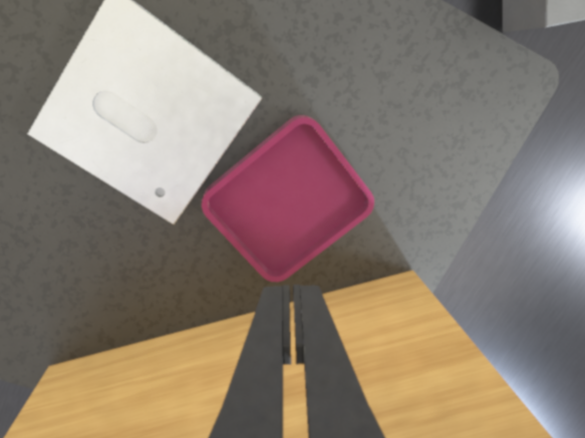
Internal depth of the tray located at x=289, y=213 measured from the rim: 0.8cm
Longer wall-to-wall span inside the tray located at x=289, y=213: 6.8cm
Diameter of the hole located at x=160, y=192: 0.5cm
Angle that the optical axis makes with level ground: 70 degrees
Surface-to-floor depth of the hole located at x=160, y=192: 0.4cm
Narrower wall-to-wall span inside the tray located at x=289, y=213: 5.9cm
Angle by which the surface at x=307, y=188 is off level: 0 degrees
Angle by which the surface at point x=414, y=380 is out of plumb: 0 degrees
